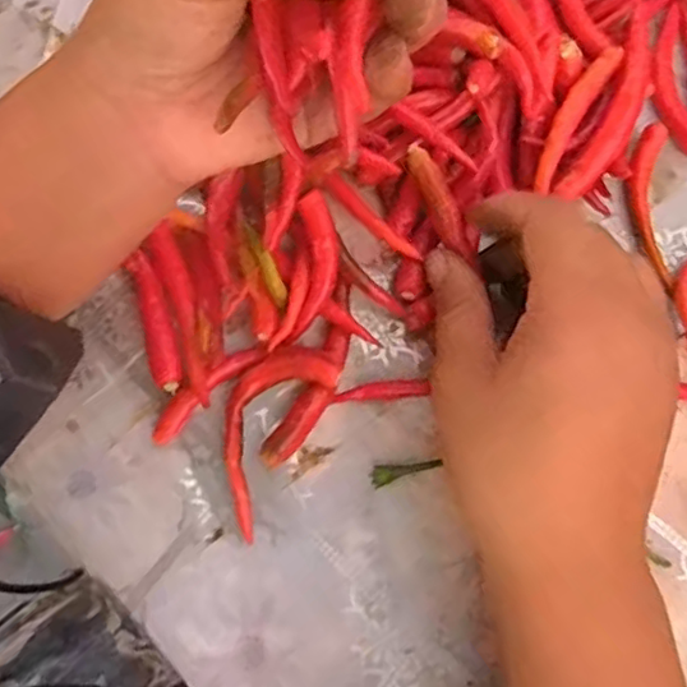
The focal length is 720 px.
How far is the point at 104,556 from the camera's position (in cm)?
27.2

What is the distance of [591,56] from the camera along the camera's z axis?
28.6 centimetres

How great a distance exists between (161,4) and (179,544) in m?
0.186

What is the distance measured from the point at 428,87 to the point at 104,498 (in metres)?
0.204

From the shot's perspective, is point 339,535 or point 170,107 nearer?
point 170,107

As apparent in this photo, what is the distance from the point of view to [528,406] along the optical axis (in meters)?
0.214

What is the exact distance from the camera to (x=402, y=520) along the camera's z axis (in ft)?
0.905

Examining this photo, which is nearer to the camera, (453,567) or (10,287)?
(10,287)

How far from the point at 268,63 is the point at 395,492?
162 millimetres

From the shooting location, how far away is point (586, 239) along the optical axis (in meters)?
0.229

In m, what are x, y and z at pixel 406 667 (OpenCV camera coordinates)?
(0.021, 0.110, 0.268)

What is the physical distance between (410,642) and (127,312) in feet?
0.529

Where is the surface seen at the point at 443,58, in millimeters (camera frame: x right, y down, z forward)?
(41, -118, 286)

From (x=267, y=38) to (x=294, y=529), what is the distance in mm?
173

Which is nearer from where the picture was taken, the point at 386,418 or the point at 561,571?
the point at 561,571

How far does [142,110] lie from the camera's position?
20.5cm

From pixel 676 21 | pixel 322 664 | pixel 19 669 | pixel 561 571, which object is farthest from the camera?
pixel 19 669

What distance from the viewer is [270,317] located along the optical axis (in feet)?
0.908

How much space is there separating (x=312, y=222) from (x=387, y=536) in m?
0.119

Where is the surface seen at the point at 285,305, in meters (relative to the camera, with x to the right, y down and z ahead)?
(-0.022, -0.015, 0.275)

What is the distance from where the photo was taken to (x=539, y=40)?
0.915 feet

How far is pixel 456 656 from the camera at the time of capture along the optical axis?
0.269 m

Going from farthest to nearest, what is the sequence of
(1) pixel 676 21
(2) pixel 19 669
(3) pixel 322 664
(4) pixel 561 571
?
(2) pixel 19 669, (1) pixel 676 21, (3) pixel 322 664, (4) pixel 561 571
